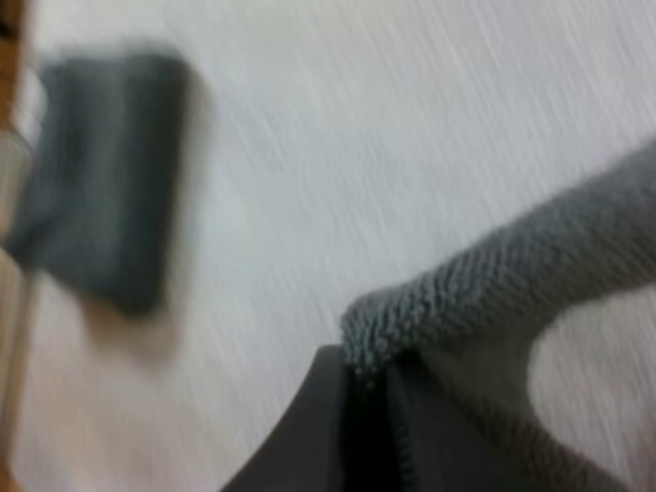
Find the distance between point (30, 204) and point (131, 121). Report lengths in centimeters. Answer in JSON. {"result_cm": 10.9}
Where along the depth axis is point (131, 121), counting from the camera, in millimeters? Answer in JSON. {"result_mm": 355}
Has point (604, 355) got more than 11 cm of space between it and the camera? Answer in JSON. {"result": true}
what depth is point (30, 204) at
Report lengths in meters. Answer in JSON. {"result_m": 0.410}
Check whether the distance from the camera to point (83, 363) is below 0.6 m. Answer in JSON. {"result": true}
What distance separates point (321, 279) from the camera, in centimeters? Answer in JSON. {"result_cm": 29.3}
